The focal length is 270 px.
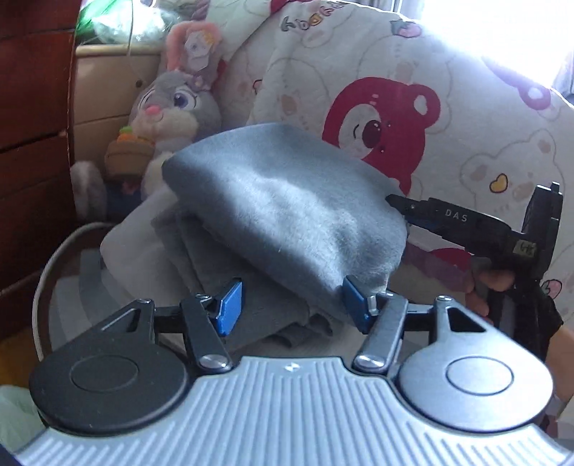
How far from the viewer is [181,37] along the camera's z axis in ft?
1.412

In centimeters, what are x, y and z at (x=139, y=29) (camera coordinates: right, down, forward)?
(-30.7, -40.8, 36.4)

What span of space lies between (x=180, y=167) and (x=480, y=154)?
0.469 meters

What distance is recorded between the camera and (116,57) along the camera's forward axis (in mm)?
366

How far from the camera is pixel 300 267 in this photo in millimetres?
143

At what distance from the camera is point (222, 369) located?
6.0 centimetres

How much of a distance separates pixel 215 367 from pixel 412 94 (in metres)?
0.498

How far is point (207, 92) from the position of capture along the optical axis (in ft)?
1.722

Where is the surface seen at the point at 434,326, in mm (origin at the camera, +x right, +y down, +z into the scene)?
(49, 33, 77)

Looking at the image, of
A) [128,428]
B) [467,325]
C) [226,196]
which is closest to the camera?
[128,428]

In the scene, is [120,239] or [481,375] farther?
[120,239]

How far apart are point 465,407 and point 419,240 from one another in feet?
1.628

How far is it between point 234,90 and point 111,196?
34.9 centimetres

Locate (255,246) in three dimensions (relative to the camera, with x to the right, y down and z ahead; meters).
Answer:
(-0.020, 0.009, 0.152)

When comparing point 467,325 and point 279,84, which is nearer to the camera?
point 467,325

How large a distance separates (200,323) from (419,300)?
0.538 m

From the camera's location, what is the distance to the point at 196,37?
43.7 centimetres

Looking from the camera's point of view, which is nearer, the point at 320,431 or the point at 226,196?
the point at 320,431

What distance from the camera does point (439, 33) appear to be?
343mm

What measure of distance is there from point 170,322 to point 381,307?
0.270ft

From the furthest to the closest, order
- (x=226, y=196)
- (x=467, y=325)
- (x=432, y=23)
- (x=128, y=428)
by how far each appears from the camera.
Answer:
1. (x=432, y=23)
2. (x=226, y=196)
3. (x=467, y=325)
4. (x=128, y=428)

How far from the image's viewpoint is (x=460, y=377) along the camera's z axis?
0.161 ft

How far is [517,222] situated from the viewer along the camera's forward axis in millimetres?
373
